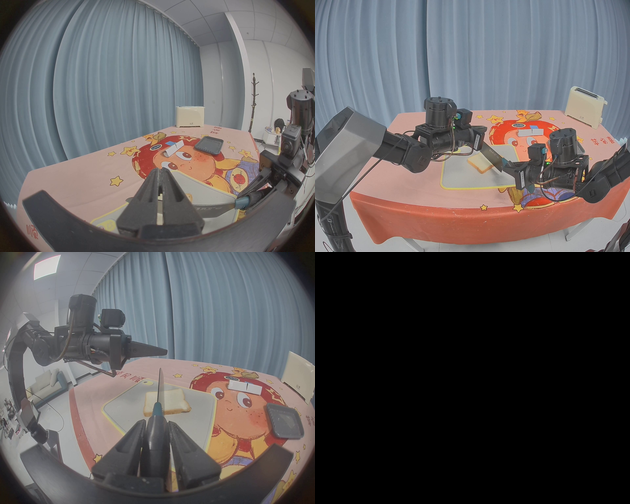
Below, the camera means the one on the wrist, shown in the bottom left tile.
(1) Give the 3D distance separating the spot at pixel (213, 388) and the cutting board at (121, 409).
Solution: Approximately 27.0 centimetres
(2) Is the cutting board at (121, 409) less than 40 centimetres from the camera?
Solution: Yes
(3) Need depth of the bread at (172, 404) from the camera.
Solution: Approximately 18.2 centimetres
(4) How far is the spot at pixel (179, 306) from where the picture was taken?
Solution: Approximately 76.2 centimetres
